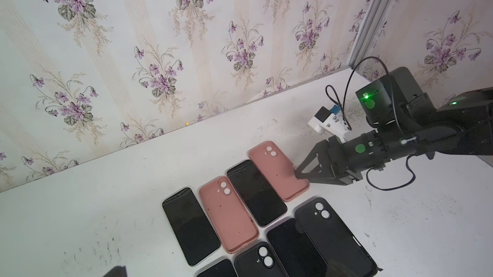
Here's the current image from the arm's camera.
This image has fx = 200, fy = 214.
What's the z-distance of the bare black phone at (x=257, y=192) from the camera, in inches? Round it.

I'd estimate 18 in.

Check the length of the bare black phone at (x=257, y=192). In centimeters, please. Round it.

Somewhere around 14 cm.

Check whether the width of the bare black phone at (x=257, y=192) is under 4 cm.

nope

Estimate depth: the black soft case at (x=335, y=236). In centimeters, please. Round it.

Looks like 39 cm.

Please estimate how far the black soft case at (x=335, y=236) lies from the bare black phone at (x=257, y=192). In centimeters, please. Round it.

Roughly 17 cm.

